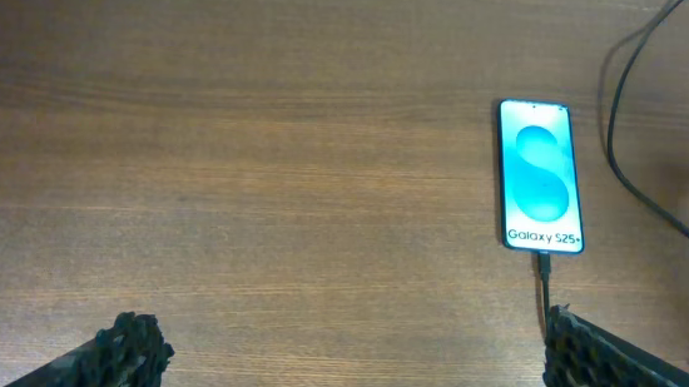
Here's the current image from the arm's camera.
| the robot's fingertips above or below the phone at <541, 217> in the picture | below |
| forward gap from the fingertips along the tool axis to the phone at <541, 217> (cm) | 26.0 |
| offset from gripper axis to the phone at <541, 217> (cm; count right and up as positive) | 17.2, -11.5 |
